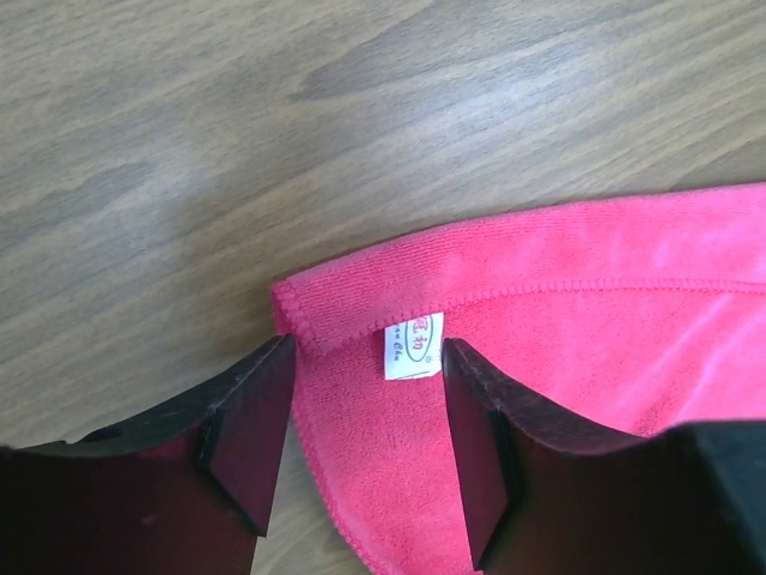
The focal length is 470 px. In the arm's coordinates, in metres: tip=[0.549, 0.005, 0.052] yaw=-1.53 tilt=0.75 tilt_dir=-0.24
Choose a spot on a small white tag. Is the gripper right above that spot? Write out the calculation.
Small white tag: pixel (414, 346)
Where the gripper would land: (355, 328)
Gap right in the image: about 0.024 m
Gap up in the image: about -0.009 m
Image right, in the arm's axes = (cos(yaw), sin(yaw)) = (cos(-1.53), sin(-1.53)) = (0.041, -0.999)
Image up, in the arm's axes = (-sin(yaw), cos(yaw)) = (0.999, 0.041)
Move = gap right * image right + gap up * image up = 0.024 * (0.041, -0.999) + (-0.009) * (0.999, 0.041) = (-0.008, -0.024) m
Goal = tip + move = (0.549, 0.005) + (-0.008, -0.024) = (0.541, -0.019) m
Length of the move = sqrt((-0.008)^2 + (-0.024)^2) = 0.025 m
Lined up (within 0.02 m)? 0.025 >= 0.02, so no
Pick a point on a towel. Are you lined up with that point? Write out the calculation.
Towel: pixel (575, 313)
Where the gripper would land: (355, 328)
Gap right in the image: about 0.098 m
Gap up in the image: about -0.002 m
Image right, in the arm's axes = (cos(yaw), sin(yaw)) = (cos(-1.53), sin(-1.53)) = (0.041, -0.999)
Image up, in the arm's axes = (-sin(yaw), cos(yaw)) = (0.999, 0.041)
Move = gap right * image right + gap up * image up = 0.098 * (0.041, -0.999) + (-0.002) * (0.999, 0.041) = (0.002, -0.098) m
Goal = tip + move = (0.549, 0.005) + (0.002, -0.098) = (0.551, -0.093) m
Length of the move = sqrt(0.002^2 + (-0.098)^2) = 0.098 m
Lined up (within 0.02 m)? 0.098 >= 0.02, so no
